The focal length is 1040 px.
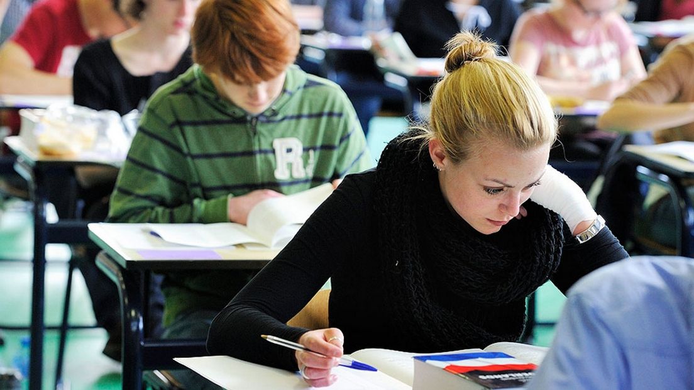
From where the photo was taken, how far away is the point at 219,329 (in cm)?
147

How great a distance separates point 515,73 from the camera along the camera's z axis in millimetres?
1465

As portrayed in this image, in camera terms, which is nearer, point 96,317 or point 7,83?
point 96,317

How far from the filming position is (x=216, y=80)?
7.58ft

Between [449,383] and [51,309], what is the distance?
112 inches

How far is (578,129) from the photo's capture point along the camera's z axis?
398cm

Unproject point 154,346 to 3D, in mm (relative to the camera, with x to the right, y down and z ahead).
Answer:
(-345, 272, 1868)

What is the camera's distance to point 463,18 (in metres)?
6.05

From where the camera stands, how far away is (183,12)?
3.04 metres

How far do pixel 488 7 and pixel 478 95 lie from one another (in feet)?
15.6

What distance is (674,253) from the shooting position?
2.80 meters

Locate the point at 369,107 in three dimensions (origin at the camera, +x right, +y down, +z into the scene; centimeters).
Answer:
(13, -50, 601)

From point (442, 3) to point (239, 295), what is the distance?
4.84 meters

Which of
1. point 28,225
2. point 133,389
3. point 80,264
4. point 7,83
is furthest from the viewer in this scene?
point 28,225

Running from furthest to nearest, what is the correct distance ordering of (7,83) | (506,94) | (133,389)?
(7,83) → (133,389) → (506,94)

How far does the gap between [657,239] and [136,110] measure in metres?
1.57

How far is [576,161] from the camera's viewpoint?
3748 mm

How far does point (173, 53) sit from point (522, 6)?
237 inches

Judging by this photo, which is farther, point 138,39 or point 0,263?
point 0,263

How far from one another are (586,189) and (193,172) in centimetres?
178

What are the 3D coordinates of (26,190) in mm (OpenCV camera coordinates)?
(-1112, -16, 3605)

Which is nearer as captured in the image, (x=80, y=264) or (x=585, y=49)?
(x=80, y=264)

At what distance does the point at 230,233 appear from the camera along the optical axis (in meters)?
2.06
